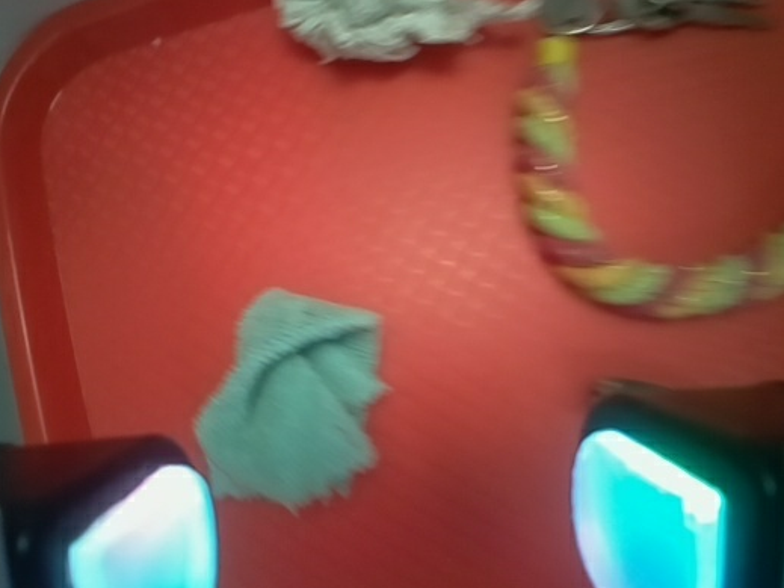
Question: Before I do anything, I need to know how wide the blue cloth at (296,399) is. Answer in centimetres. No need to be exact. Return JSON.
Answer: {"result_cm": 5}

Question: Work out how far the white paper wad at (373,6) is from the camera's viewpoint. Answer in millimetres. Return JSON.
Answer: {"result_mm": 162}

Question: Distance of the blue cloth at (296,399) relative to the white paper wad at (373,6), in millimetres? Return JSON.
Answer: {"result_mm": 130}

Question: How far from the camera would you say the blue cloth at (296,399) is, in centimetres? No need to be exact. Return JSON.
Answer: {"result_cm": 15}

